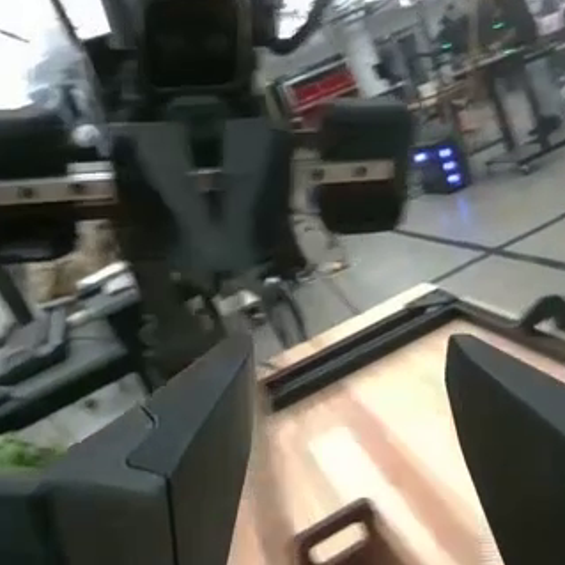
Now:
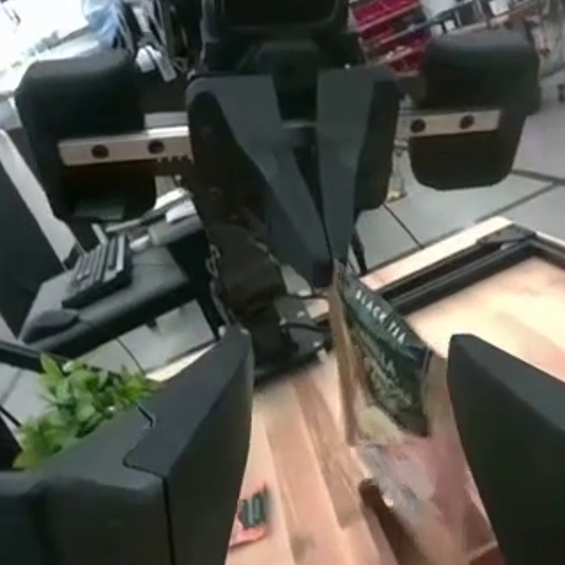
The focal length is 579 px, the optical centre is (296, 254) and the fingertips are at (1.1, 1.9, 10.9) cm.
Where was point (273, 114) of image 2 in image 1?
[185, 158]
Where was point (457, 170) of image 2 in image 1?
[356, 216]
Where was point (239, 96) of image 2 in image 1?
[152, 140]
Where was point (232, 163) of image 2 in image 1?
[149, 201]
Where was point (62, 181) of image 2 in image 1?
out of view
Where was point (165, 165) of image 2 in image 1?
[89, 209]
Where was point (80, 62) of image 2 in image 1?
[11, 112]
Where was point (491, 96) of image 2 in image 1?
[383, 150]
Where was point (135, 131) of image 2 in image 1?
[62, 175]
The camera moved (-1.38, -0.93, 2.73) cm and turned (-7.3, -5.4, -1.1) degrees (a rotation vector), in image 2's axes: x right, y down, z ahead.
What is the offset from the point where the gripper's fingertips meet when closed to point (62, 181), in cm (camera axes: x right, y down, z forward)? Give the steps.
Match in image 1: out of view, so can't triangulate
Estimated depth ~ 21.7 cm
Right of the camera = (x - centre x) * depth / focal length = (62 - 296) * 21.7 / 579 = -8.8 cm
Down from the camera = (y - centre y) * depth / focal length = (181 - 254) * 21.7 / 579 = -2.7 cm
Offset = (right, down, depth) - fingertips = (-8.8, -2.7, 21.7) - (1.1, 1.9, 10.9) = (-9.9, -4.6, 10.8) cm
Between the fingers? no
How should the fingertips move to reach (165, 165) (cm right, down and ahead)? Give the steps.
Match in image 1: (89, 209)
Lens distortion: too large to triangulate
Estimated depth ~ 22.6 cm
Right of the camera = (x - centre x) * depth / focal length = (165 - 296) * 22.6 / 579 = -5.1 cm
Down from the camera = (y - centre y) * depth / focal length = (165 - 254) * 22.6 / 579 = -3.5 cm
Offset = (right, down, depth) - fingertips = (-5.1, -3.5, 22.6) - (1.1, 1.9, 10.9) = (-6.2, -5.4, 11.7) cm
Between the fingers? no
